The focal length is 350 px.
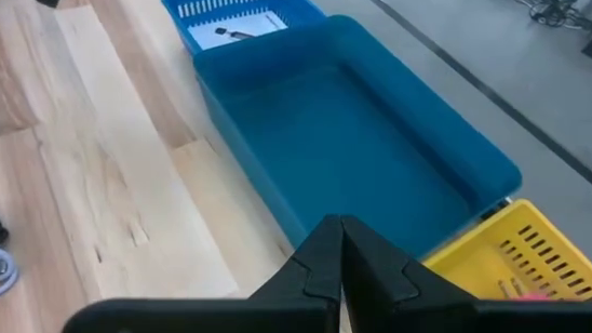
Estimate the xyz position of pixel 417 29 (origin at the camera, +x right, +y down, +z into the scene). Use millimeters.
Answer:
(702, -787, 1987)

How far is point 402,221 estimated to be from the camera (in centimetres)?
31.9

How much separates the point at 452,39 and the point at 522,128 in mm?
675

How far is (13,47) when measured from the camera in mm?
401

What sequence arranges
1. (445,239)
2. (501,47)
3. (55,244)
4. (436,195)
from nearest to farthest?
(445,239) → (55,244) → (436,195) → (501,47)

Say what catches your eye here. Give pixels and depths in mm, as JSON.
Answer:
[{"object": "yellow tray", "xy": [533, 252], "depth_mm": 278}]

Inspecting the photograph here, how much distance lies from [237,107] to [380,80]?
159mm

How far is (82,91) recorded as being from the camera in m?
0.373

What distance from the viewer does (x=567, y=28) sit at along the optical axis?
216.4 centimetres

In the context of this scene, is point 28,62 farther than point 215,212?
Yes

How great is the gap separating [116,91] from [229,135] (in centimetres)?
15.8

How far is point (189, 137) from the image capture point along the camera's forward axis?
351 mm

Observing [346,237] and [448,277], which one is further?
[448,277]

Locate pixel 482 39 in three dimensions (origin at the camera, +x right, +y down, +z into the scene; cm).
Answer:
(109.3, -74.3, 200.1)

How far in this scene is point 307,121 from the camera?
1.241ft

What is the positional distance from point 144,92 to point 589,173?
1827 mm

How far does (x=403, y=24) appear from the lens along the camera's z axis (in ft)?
6.596

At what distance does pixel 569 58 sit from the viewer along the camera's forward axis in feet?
6.468
